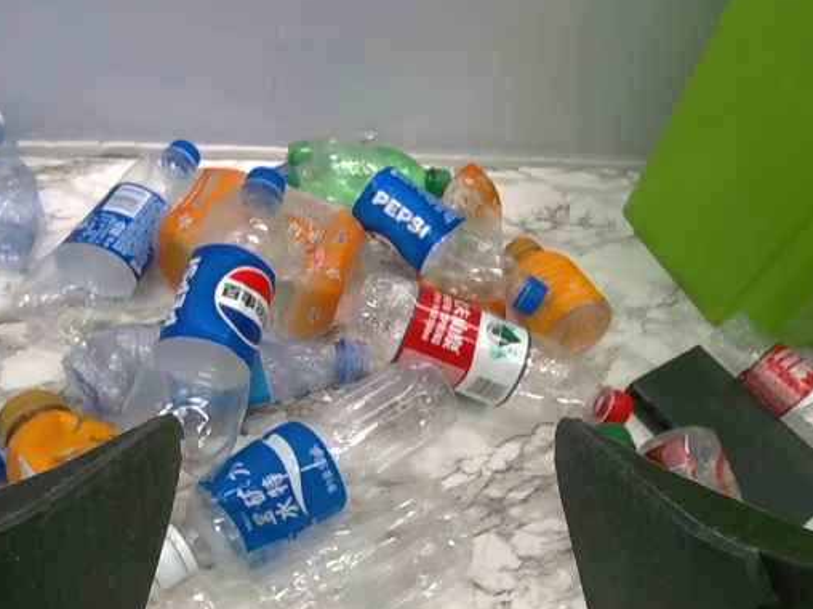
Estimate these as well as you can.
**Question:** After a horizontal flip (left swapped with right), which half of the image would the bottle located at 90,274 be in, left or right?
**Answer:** right

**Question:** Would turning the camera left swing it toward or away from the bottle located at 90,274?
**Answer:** toward

